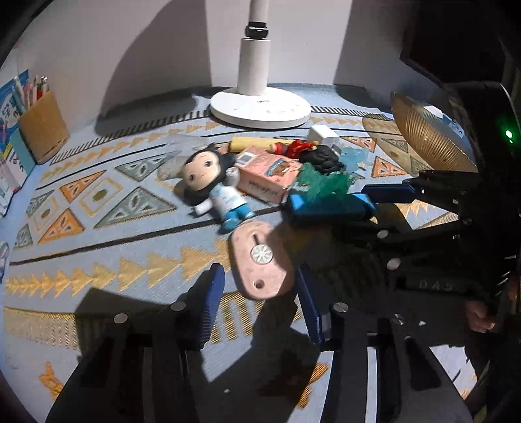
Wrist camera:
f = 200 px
If the camera's view of one object were obstructed by the other after lining them up, which would be getting obstructed, the pink oval tag at pixel [260, 260] or the white cube at pixel [322, 135]?
The white cube
A robot ignoring depth compares the image sizes of the white cube at pixel [322, 135] and the pink oval tag at pixel [260, 260]. Would it underestimate or overestimate the true size of the white cube at pixel [322, 135] relative to the pink oval tag at pixel [260, 260]?
Underestimate
Treated as a south-up map, would the blue block at pixel [329, 205] lie to the south of the white cube at pixel [322, 135]?
No
